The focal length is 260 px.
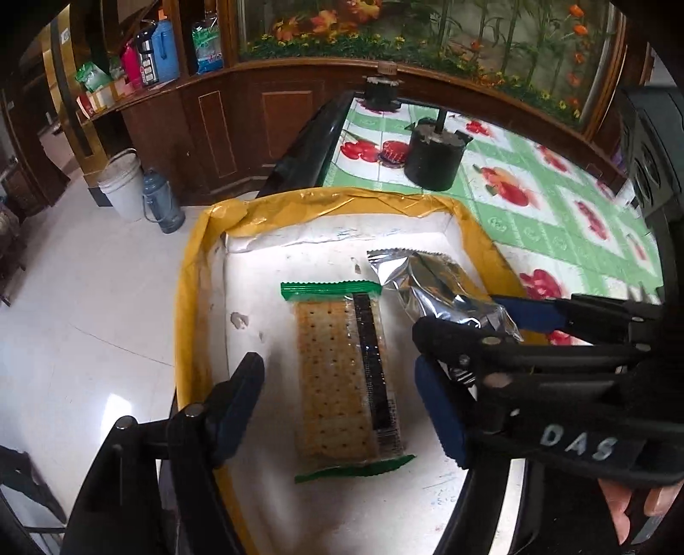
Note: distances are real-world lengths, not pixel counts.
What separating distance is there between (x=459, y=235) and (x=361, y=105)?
0.349 metres

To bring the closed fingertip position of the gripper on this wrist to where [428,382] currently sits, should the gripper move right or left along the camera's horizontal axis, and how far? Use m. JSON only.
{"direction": "right", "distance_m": 0.034}

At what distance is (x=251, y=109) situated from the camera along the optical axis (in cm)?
97.1

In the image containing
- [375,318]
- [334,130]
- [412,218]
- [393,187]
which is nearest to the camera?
[375,318]

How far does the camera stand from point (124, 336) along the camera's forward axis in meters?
0.882

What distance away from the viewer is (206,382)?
0.102m

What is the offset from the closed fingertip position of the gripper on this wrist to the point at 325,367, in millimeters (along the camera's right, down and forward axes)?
(-8, 10, 9)

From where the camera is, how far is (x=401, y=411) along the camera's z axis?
0.433 ft

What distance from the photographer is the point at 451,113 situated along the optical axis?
1.323 feet

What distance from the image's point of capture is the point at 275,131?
3.555 ft

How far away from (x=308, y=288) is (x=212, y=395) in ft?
0.299

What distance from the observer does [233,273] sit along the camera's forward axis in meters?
0.163

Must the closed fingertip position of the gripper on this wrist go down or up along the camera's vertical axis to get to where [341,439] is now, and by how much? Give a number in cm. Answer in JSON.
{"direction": "down", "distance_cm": 4.5}

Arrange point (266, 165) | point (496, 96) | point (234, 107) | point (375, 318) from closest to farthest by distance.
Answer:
1. point (375, 318)
2. point (496, 96)
3. point (234, 107)
4. point (266, 165)

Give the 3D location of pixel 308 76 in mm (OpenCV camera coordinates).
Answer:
(-131, -879, 829)

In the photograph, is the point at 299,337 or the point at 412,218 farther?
the point at 412,218

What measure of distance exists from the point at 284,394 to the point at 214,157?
4.437 ft

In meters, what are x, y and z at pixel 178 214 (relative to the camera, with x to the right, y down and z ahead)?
(-0.863, -0.384, 1.172)

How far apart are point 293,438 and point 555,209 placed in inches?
16.09

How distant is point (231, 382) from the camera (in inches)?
3.52

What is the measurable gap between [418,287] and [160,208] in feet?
4.511

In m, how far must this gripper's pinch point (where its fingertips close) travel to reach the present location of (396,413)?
0.047

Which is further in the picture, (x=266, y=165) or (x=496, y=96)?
(x=266, y=165)

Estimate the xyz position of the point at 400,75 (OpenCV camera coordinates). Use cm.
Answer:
(24.6, -86.4, 79.2)

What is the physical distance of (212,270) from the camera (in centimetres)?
13.4

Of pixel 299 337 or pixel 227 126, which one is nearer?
pixel 299 337

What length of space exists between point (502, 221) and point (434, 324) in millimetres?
204
